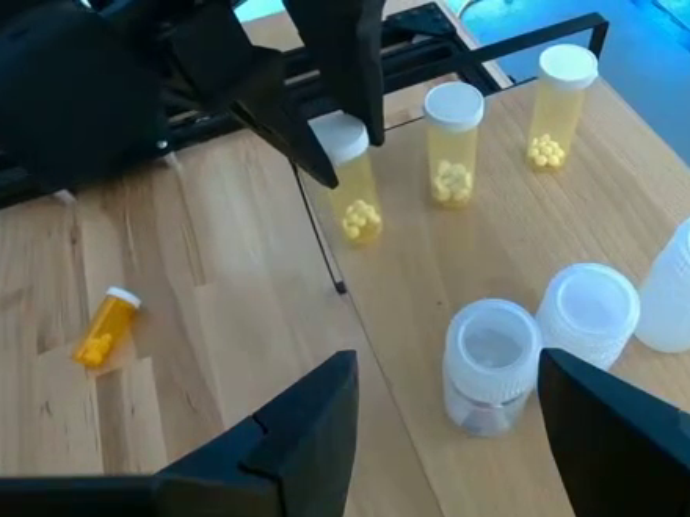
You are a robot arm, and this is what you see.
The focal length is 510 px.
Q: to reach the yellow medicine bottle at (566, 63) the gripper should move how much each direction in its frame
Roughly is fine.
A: Right: 6cm / up: 7cm / forward: 16cm
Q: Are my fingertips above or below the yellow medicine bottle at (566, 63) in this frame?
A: Below
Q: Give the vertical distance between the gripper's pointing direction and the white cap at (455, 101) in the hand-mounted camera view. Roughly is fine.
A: Up: 5cm
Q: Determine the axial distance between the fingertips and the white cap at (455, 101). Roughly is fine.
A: 15cm
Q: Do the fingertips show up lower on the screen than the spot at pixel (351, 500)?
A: No
